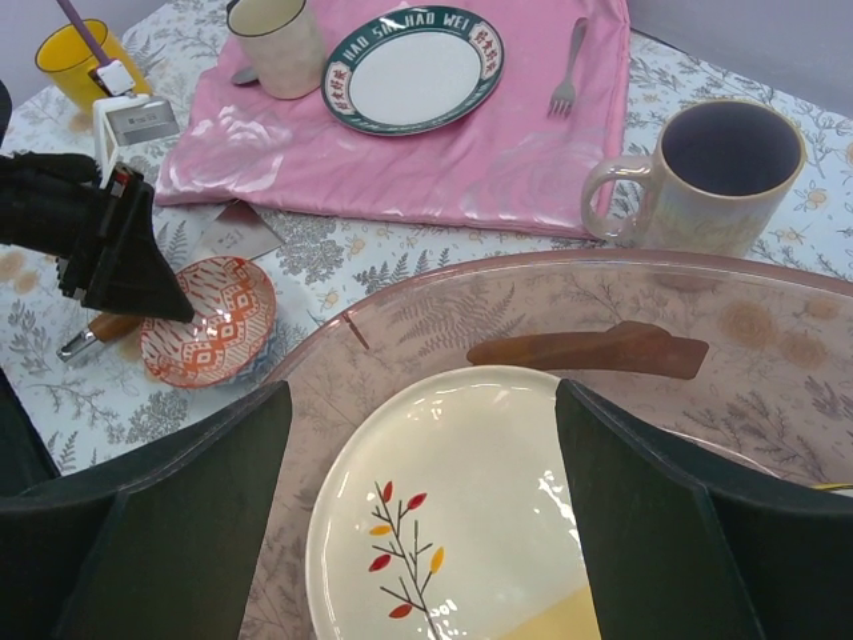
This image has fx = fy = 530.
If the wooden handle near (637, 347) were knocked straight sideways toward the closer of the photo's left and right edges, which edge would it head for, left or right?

right

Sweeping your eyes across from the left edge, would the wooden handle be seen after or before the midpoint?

after

